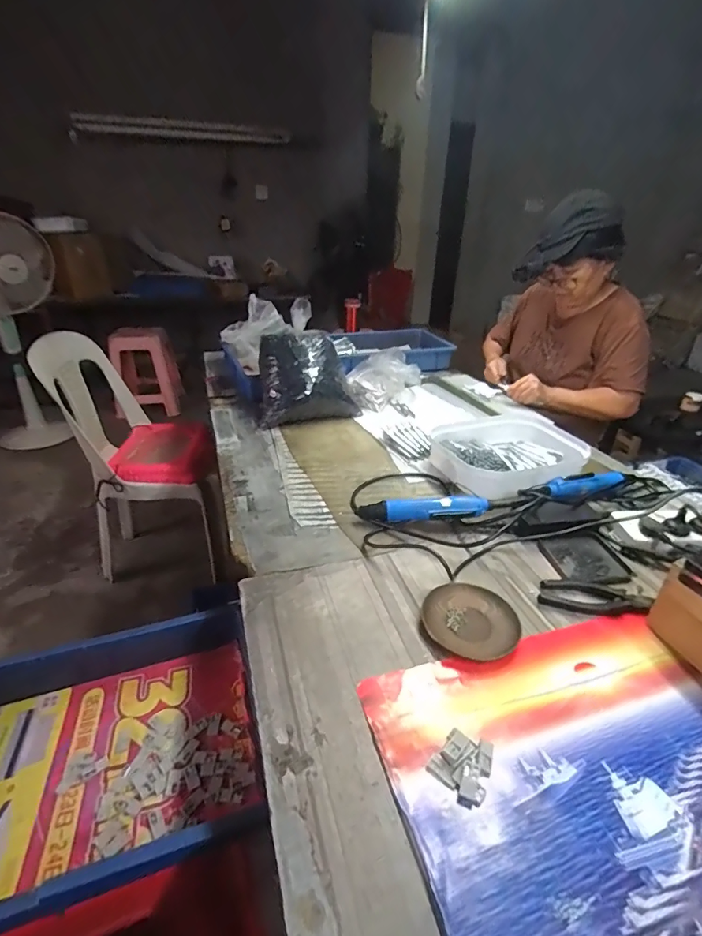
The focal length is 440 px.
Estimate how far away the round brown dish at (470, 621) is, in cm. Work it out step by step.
Opposite edges: (420, 621), (519, 621)
Real size across the view: about 12.3 cm
Size in pixels = 519 - 420 = 99 px
Depth = focal length * real size / size in pixels = 440 * 12.3 / 99 = 54.7 cm
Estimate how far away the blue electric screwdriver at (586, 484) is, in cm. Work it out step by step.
Opposite edges: (548, 493), (625, 479)
Real size across the view: about 13.9 cm
Size in pixels = sqrt((625 - 548)^2 + (493 - 479)^2) = 78 px
Depth = focal length * real size / size in pixels = 440 * 13.9 / 78 = 78.4 cm
